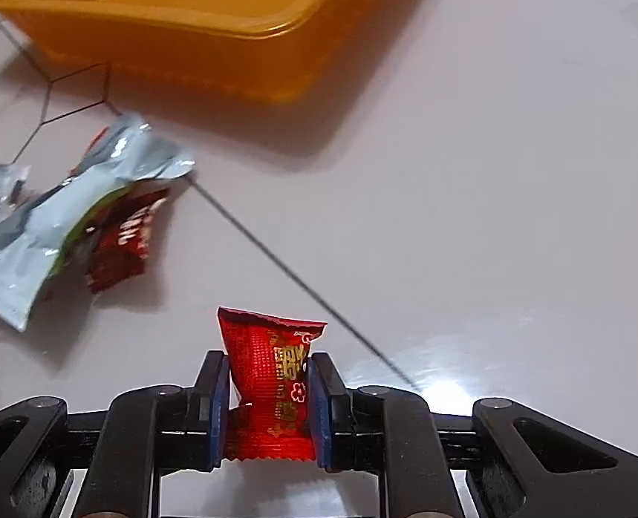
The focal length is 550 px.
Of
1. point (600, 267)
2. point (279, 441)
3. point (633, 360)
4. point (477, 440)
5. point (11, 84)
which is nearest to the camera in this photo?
point (477, 440)

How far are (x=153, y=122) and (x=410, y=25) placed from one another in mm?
155

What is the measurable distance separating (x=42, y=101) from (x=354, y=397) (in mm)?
313

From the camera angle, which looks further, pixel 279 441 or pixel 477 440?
pixel 279 441

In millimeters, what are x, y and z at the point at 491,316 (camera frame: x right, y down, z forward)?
(63, 21, 195)

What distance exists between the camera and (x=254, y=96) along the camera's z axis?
0.910 feet

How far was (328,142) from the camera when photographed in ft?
0.835

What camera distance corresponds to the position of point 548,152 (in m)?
0.230

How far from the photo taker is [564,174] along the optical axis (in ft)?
0.728

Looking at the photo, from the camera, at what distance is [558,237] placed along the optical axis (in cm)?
20.7

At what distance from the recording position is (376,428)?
95 mm

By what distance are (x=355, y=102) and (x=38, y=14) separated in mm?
206

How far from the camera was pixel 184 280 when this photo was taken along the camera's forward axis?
0.737 feet

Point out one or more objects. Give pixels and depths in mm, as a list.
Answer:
- table [529,195]: 220 mm

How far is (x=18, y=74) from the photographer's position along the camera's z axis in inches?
13.65

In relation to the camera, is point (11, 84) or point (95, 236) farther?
point (11, 84)

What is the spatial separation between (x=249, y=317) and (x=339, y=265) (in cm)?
7.6

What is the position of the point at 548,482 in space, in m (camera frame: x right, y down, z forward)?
(0.031, 0.030, 0.066)
